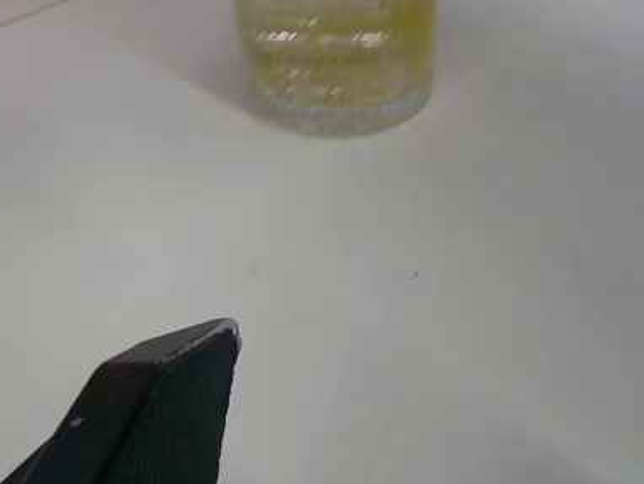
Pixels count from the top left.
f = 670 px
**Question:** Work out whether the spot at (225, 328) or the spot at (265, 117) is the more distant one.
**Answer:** The spot at (265, 117).

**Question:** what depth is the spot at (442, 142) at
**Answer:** 23.3cm.

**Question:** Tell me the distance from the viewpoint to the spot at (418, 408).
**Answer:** 15.4cm.

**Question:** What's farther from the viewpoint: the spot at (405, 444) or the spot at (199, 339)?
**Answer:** The spot at (405, 444).

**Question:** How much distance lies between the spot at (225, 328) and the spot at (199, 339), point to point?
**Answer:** 0.9cm.

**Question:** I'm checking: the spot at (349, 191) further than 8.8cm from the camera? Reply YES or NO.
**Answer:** YES.

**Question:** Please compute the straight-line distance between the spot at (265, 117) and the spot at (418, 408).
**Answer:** 13.4cm.

